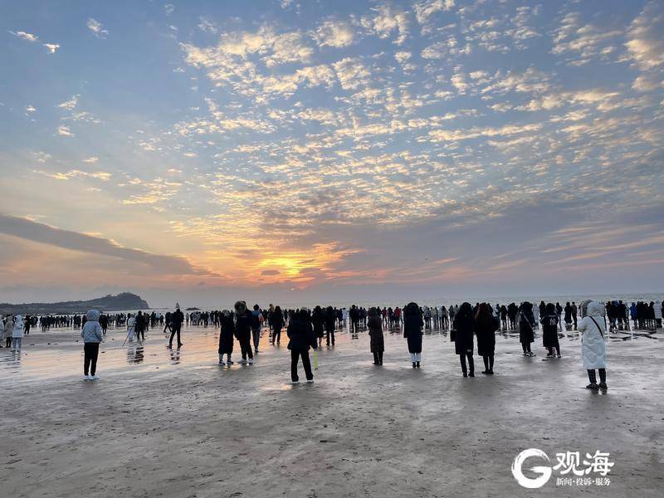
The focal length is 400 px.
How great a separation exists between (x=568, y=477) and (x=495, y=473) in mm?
861

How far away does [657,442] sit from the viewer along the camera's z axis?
19.3 feet

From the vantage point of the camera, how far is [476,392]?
9461mm

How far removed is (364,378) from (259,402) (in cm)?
375

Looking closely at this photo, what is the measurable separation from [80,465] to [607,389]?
1069cm

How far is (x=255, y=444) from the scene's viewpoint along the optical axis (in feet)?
20.3

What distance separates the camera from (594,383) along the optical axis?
9508mm

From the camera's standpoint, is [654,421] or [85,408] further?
[85,408]

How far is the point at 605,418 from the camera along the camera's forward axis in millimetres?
7066

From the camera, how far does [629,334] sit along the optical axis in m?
24.6

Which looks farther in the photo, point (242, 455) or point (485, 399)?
point (485, 399)

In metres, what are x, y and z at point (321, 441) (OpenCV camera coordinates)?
(-0.16, 2.97, 6.24)

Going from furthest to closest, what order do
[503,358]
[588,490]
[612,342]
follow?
[612,342] > [503,358] > [588,490]

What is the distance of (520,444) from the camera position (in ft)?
19.3

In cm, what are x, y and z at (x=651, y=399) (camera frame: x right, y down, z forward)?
(665, 313, 840)

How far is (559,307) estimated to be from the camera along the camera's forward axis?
31766 millimetres

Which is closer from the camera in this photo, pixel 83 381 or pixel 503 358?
pixel 83 381

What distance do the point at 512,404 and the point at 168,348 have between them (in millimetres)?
20566

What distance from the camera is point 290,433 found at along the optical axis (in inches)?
262

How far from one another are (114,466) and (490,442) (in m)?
5.32

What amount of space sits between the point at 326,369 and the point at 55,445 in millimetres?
8379

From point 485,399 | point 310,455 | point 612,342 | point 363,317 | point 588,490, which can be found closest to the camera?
point 588,490

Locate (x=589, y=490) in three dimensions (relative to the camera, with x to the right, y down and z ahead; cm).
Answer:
(286, 268, 448)
